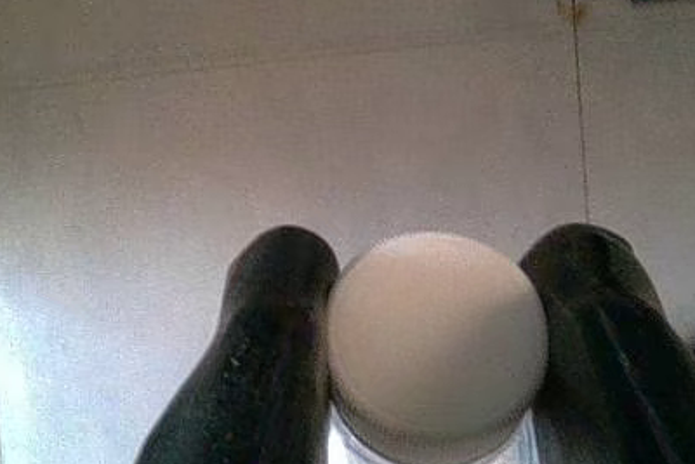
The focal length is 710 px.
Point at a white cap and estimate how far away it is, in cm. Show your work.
Pixel: (436, 329)
Opposite edges: (329, 350), (546, 350)
Span in the image = 546 - 329 = 217 px
Actual span ~ 2.5 cm
Depth = focal length * actual span / span in the image = 710 * 2.5 / 217 = 8.2 cm
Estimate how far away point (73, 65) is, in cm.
67.1
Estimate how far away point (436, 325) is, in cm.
8.3
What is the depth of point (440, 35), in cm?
63.8
